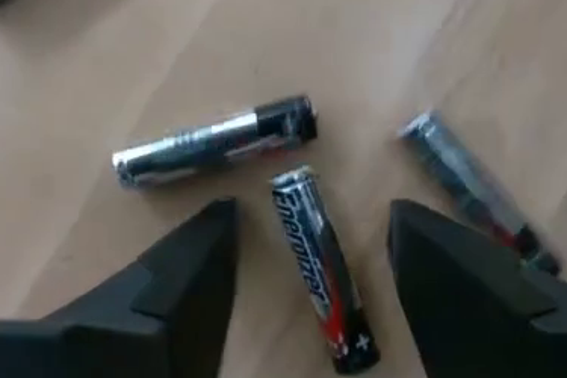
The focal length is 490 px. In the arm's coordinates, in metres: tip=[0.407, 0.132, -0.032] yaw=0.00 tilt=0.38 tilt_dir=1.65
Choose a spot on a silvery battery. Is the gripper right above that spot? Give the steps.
Silvery battery: at (274, 126)
Going straight down, the gripper lands at: (320, 221)
Error right in the image ≈ -0.009 m
Error up in the image ≈ 0.020 m
Image right, in the arm's axes = (cos(yaw), sin(yaw)) = (cos(0.00), sin(0.00)) = (1.000, 0.000)
Image up, in the arm's axes = (-sin(yaw), cos(yaw)) = (0.000, 1.000)
Move = error right · image right + error up · image up = -0.009 · (1.000, 0.000) + 0.020 · (0.000, 1.000) = (-0.009, 0.020) m
New position = tip + move = (0.407, 0.132) + (-0.009, 0.020) = (0.398, 0.152) m
Distance to move = √((-0.009)² + 0.020²) = 0.022 m
Lined up (within 0.02 m)? 0.022 ≥ 0.02, so no
